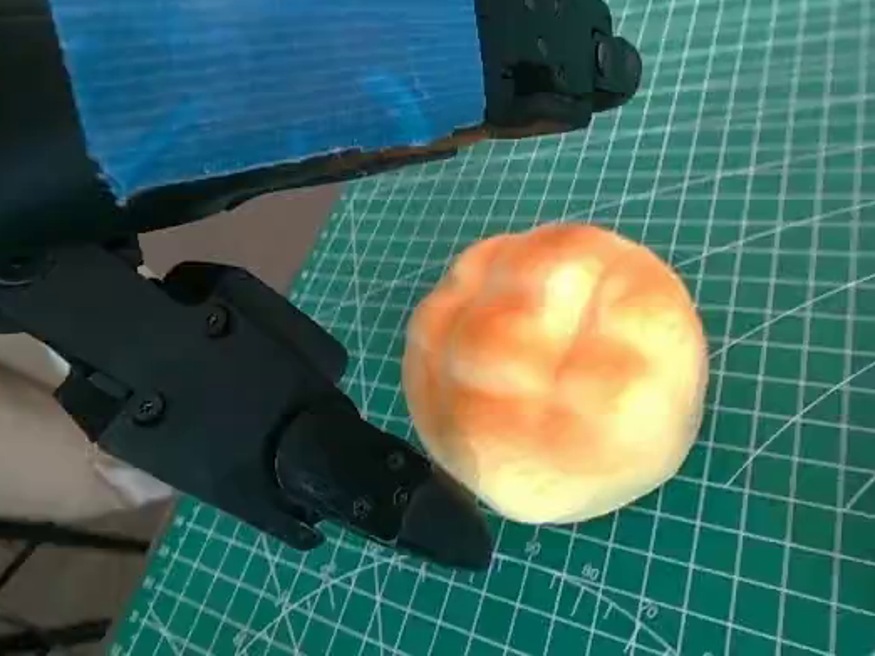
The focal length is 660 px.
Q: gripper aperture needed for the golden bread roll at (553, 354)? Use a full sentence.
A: The estimated width of the golden bread roll at (553, 354) is 2.8 inches.
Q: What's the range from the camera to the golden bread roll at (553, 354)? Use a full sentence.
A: The golden bread roll at (553, 354) appears at a camera distance of 5.6 inches.
